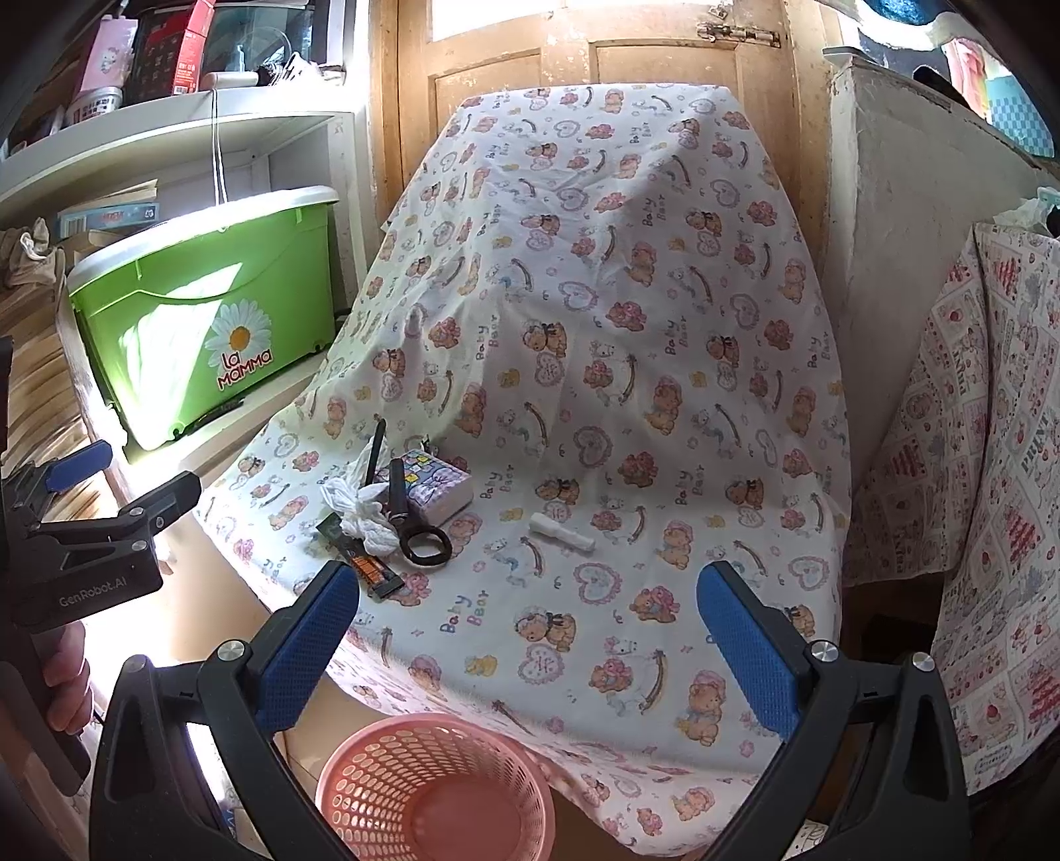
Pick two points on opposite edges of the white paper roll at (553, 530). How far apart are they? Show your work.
True size ~ 5.4 cm
Opposite edges: (529, 519), (593, 550)
Apparent size = sqrt((593 - 529)**2 + (550 - 519)**2) = 71 px
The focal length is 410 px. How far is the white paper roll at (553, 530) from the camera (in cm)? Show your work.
Distance from the camera = focal length * true size / apparent size = 410 * 5.4 / 71 = 31.2 cm
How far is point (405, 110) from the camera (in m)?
0.567
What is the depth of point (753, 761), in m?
0.145
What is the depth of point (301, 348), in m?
0.576
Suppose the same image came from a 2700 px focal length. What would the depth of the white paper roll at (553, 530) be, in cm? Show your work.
Distance from the camera = focal length * true size / apparent size = 2700 * 5.4 / 71 = 205.4 cm
